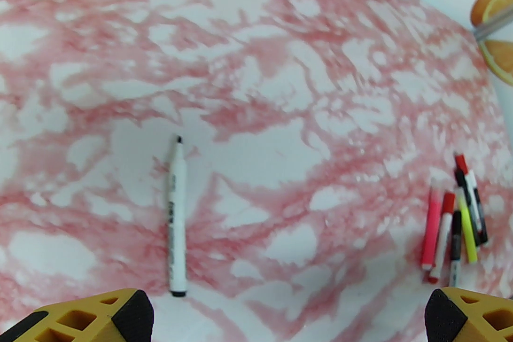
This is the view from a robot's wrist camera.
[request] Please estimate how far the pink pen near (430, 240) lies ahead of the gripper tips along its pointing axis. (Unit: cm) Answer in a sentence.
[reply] The pink pen near (430, 240) lies ahead of the gripper tips, along the gripper axis, by 22.5cm.
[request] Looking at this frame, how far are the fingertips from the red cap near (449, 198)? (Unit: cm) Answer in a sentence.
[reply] Measured at the fingertips, my distance to the red cap near (449, 198) is 42.6cm.
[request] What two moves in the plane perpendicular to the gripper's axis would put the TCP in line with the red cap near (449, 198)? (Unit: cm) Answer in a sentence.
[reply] The sideways and vertical offset from the gripper's axis to the red cap near (449, 198) is 26.5cm to the right and 17.3cm down.
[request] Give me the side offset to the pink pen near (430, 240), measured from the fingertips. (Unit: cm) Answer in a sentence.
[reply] The lateral move that lines the hand up with the pink pen near (430, 240) is 21.1cm to the right.
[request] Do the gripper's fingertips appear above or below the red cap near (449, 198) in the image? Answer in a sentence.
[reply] In the image, the gripper's fingertips are below the red cap near (449, 198).
